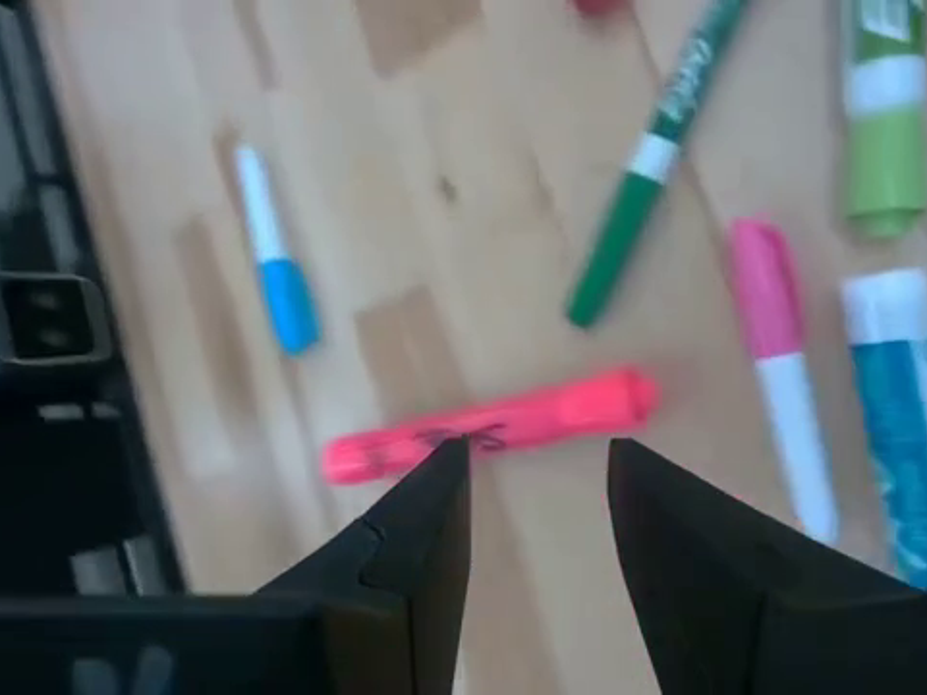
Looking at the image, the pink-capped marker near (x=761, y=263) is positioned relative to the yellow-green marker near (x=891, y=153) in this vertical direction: down.
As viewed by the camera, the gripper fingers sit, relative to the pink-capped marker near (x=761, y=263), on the left.
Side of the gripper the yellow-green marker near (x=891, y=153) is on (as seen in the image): right
